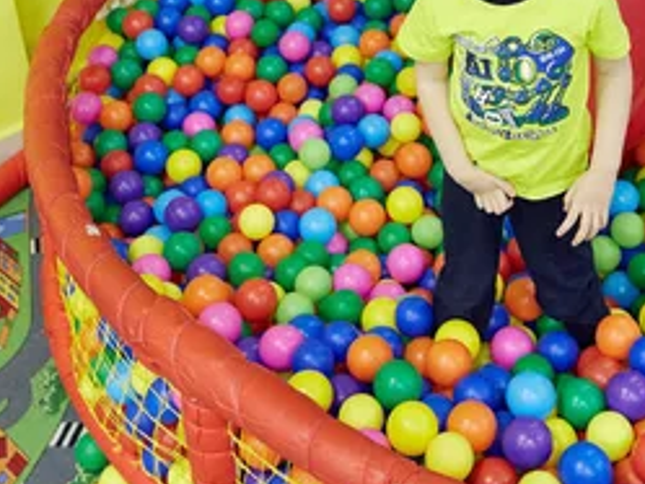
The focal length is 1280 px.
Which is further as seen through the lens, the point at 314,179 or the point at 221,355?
the point at 314,179

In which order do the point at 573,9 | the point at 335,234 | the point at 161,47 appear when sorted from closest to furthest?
1. the point at 573,9
2. the point at 335,234
3. the point at 161,47

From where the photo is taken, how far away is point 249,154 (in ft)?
10.7

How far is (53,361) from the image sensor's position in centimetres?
290

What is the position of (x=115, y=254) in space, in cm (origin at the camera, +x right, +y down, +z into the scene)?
(-36, 2, 230)

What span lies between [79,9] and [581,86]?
56.1 inches

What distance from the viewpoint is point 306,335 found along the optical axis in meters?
2.62

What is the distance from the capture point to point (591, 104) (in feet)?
9.01

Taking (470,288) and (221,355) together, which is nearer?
(221,355)

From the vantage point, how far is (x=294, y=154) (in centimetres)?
321

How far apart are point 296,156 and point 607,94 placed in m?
1.19

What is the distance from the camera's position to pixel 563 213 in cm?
233

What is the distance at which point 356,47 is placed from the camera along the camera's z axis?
3421 millimetres

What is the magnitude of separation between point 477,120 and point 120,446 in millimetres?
964

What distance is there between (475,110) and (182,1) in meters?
1.64

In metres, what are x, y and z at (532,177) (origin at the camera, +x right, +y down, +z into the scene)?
(0.37, -0.11, 2.26)

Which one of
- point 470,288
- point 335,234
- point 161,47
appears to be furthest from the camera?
point 161,47

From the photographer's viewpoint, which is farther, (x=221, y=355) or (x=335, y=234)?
(x=335, y=234)

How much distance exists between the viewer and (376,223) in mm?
2939

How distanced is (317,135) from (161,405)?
952mm

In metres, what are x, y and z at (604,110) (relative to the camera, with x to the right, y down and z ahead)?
(0.48, -0.23, 2.15)

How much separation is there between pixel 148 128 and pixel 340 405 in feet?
3.65

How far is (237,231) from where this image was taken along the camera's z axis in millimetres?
3036
